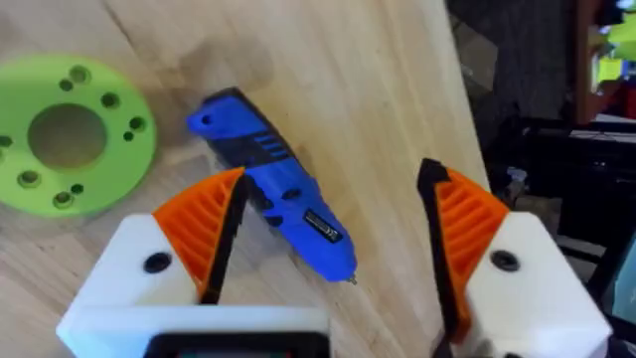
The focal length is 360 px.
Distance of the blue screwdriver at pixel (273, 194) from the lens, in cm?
That's 24.8 cm.
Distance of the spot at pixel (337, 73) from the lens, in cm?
That's 34.9 cm.
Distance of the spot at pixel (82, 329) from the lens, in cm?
That's 9.3 cm.
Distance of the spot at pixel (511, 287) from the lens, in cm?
That's 10.5 cm.
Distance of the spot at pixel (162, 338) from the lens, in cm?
That's 9.0 cm.
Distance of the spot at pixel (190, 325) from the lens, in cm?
That's 9.2 cm.
